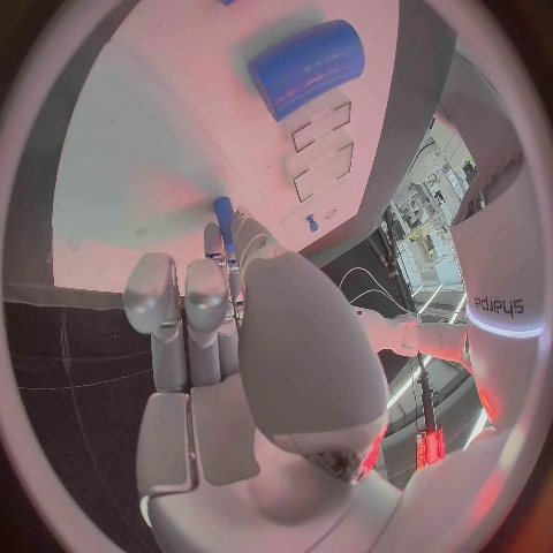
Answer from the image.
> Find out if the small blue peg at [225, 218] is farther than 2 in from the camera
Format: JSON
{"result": true}
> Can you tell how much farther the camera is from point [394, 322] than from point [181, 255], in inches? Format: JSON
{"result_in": 8.9}
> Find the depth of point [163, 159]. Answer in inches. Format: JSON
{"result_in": 3.2}
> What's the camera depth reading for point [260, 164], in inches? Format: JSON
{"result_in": 4.9}
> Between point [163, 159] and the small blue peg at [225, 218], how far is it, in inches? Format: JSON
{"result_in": 2.5}
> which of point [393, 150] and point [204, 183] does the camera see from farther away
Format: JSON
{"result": "point [393, 150]"}
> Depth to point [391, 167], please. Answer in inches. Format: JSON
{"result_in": 8.6}
